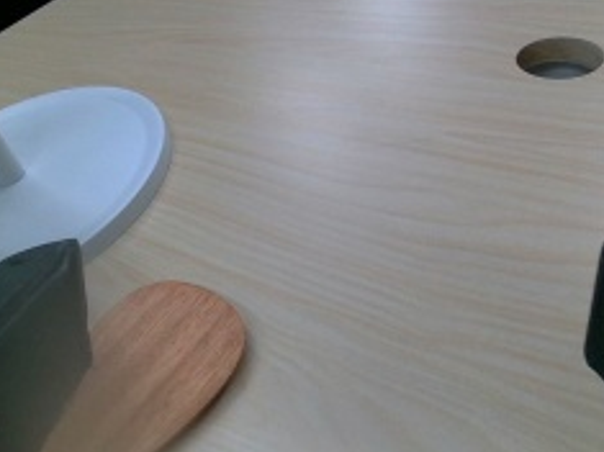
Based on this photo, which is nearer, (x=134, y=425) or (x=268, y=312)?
(x=134, y=425)

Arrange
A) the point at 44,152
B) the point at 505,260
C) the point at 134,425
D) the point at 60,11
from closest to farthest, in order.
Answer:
the point at 134,425, the point at 505,260, the point at 44,152, the point at 60,11

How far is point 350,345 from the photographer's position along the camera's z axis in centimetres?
23.0

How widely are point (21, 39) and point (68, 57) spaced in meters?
0.102

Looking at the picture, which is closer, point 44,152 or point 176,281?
point 176,281

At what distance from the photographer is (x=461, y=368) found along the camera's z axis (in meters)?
0.213

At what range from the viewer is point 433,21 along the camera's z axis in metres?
0.409

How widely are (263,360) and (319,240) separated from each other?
7.0 cm

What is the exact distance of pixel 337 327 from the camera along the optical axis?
0.237m

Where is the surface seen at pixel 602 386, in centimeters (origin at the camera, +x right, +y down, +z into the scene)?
(10.5, 5.6, 19.7)

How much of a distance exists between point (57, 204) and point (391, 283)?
20.1 cm

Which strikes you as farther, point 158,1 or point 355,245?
point 158,1

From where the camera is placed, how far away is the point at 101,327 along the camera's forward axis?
25.4cm

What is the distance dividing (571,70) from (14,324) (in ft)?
1.170

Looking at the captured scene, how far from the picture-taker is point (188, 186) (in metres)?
0.327

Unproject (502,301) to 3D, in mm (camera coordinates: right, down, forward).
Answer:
(82, 31, 230)

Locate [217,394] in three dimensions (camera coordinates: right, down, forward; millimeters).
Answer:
(-34, 68, 225)

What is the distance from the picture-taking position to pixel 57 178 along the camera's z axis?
341mm

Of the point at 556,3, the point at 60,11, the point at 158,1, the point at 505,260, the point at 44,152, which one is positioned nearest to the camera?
the point at 505,260

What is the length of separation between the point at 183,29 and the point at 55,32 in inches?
6.24

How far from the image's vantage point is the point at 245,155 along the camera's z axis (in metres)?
0.338

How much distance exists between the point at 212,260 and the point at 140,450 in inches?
3.94

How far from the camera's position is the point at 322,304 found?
0.247m
